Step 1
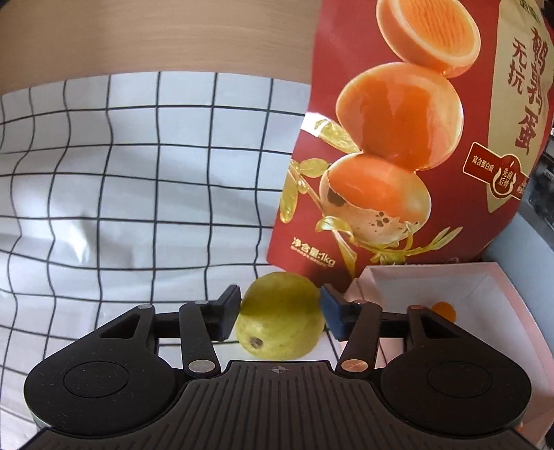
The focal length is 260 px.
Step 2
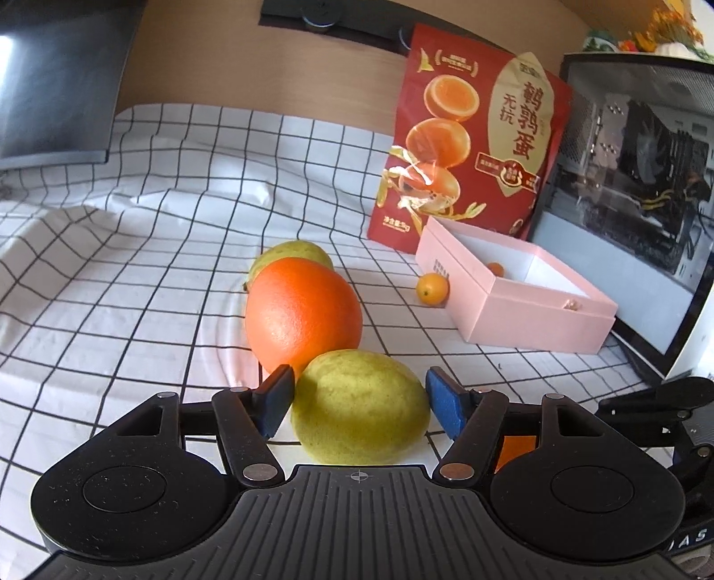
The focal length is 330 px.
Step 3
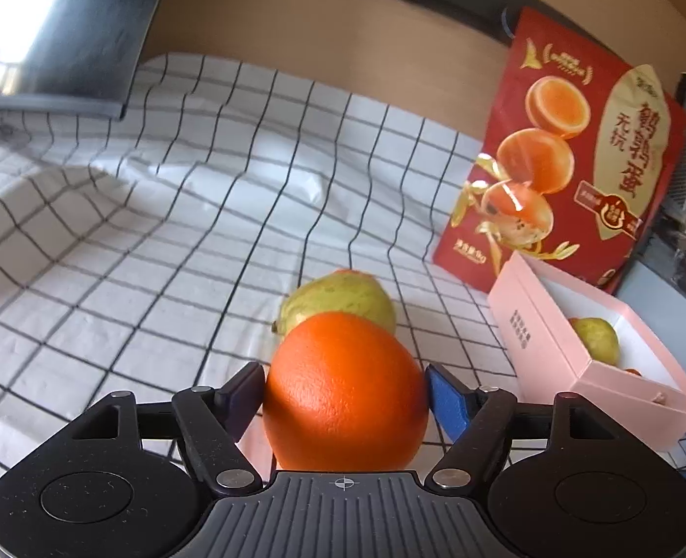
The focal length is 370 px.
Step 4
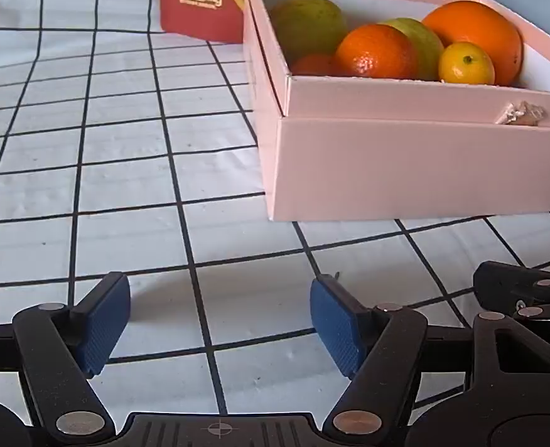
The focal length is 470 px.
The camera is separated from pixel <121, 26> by 362 mm.
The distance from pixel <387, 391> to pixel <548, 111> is 174 mm.
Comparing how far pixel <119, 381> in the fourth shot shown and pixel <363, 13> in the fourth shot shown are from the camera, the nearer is pixel <119, 381> in the fourth shot shown.
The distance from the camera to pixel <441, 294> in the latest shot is 182 mm.
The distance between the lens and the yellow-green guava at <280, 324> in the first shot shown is 144 mm.
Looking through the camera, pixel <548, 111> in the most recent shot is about 186 mm away.
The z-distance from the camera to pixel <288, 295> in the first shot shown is 149 mm.
